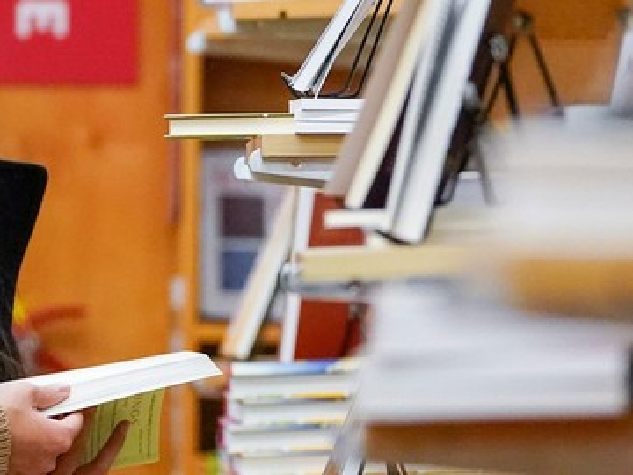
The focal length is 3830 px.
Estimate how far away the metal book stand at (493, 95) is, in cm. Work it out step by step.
Edge pixels: (520, 9), (449, 202)
Real size: about 15.3 cm
Apparent size = sqrt((520 - 449)^2 + (202 - 9)^2) = 206 px
Depth = focal length * real size / apparent size = 3830 * 15.3 / 206 = 284.5 cm
